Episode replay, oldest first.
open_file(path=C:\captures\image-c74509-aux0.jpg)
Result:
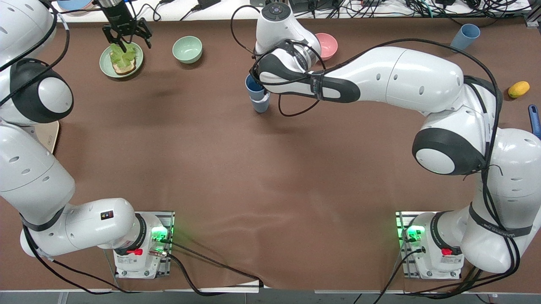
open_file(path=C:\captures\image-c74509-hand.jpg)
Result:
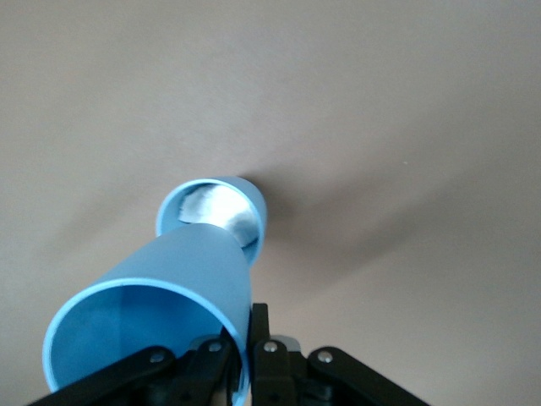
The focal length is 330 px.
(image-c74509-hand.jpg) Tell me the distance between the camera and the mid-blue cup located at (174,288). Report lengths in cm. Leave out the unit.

11.1

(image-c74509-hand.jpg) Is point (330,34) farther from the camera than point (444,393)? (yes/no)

No.

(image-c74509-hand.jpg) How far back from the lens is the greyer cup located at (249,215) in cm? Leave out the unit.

28.0

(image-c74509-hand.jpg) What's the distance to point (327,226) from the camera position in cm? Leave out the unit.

33.5

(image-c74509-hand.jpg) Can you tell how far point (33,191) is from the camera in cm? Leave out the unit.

36.1

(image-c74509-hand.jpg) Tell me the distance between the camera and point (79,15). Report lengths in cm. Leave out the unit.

32.0

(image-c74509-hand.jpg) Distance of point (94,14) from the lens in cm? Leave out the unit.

31.8

